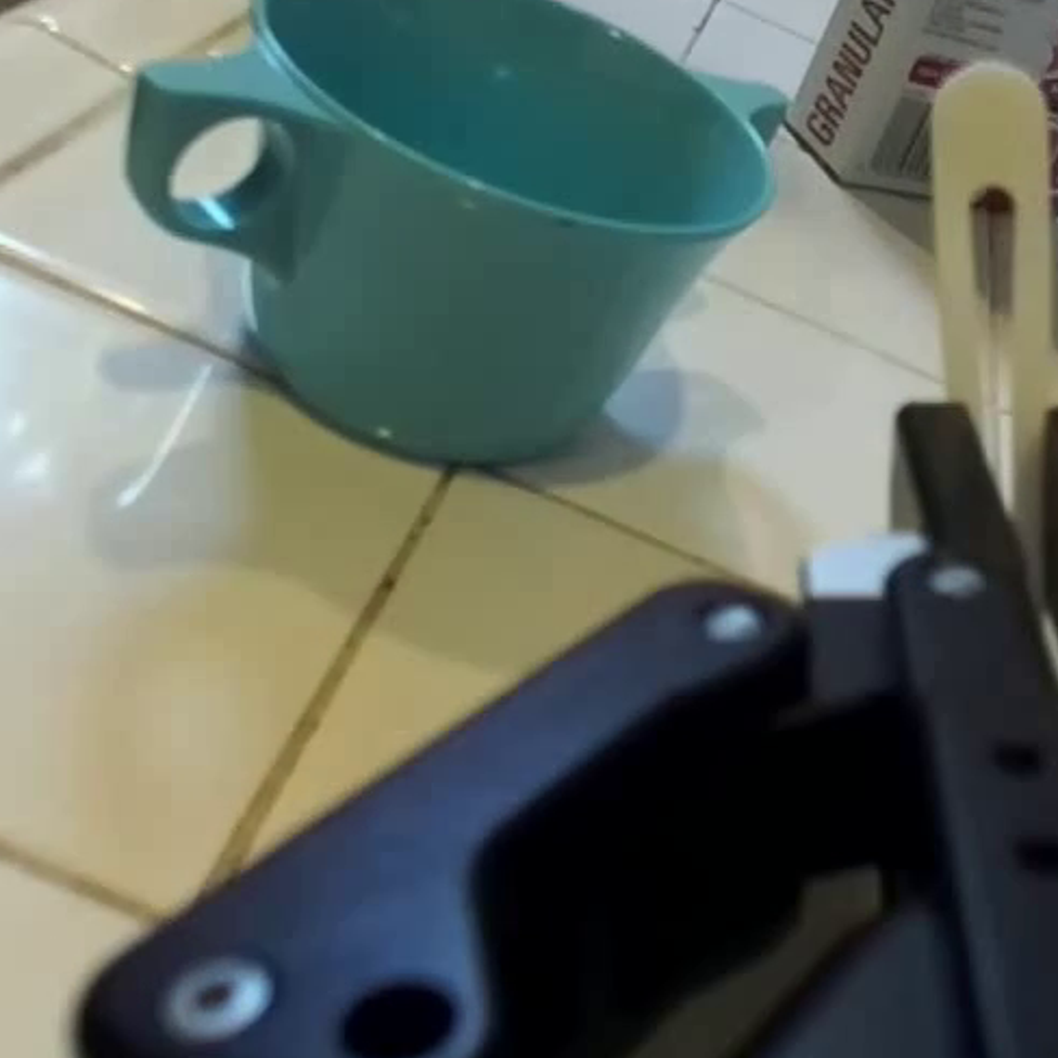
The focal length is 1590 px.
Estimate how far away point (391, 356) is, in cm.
26.7
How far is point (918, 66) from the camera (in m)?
0.465
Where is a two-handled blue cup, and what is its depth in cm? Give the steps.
Position in the image: (480, 263)
Edge pixels: (136, 88), (672, 306)
Size in pixels = √((672 - 136)² + (306 - 88)²) = 579 px
Actual size ≈ 9.2 cm
Distance from the camera = focal length · actual size / size in pixels = 1590 · 9.2 / 579 = 25.3 cm
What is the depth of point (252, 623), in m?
0.235
